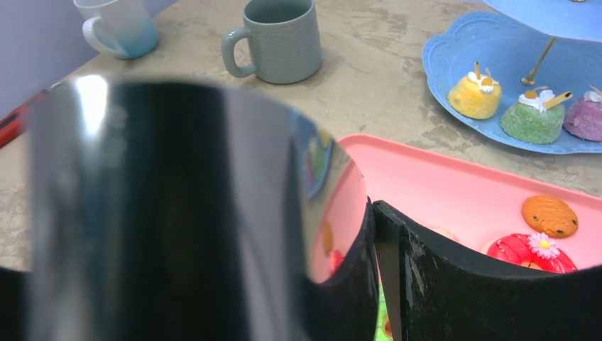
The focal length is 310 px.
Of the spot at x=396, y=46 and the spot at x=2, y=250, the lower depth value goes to the spot at x=2, y=250.
